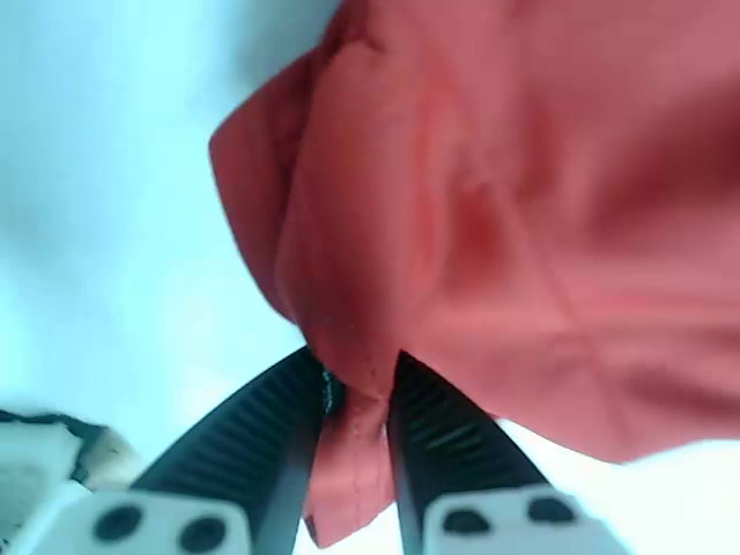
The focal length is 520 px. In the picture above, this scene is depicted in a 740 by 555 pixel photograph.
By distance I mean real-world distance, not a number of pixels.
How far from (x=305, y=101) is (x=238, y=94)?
0.017 metres

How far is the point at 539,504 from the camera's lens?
0.076 metres

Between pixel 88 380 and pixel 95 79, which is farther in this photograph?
pixel 88 380

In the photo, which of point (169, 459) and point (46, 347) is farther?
point (46, 347)

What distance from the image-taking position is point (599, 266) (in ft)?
0.442

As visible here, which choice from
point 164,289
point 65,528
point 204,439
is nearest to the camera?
point 65,528

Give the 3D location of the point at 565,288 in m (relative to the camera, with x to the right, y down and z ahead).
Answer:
(0.049, 0.003, 0.139)

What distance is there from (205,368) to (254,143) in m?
0.076

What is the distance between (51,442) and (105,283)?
0.064 m

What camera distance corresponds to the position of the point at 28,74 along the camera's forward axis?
0.121m

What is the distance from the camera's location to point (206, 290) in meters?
0.146

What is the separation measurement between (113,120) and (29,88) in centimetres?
2.1

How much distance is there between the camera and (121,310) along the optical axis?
0.152m

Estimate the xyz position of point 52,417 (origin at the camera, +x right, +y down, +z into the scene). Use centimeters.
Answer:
(-11.0, 4.7, 17.5)

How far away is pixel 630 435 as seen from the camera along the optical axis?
16.0cm

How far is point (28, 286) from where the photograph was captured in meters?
0.151

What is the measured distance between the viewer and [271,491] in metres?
0.082

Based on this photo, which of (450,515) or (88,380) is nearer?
(450,515)

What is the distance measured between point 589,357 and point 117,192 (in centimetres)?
13.6

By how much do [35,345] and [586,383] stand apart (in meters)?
0.167

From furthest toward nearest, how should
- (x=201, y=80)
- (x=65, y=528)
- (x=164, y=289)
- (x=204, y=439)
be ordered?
(x=164, y=289) > (x=201, y=80) > (x=204, y=439) > (x=65, y=528)

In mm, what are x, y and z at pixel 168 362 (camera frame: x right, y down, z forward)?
(-65, 26, 160)

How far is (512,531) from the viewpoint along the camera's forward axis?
71 millimetres
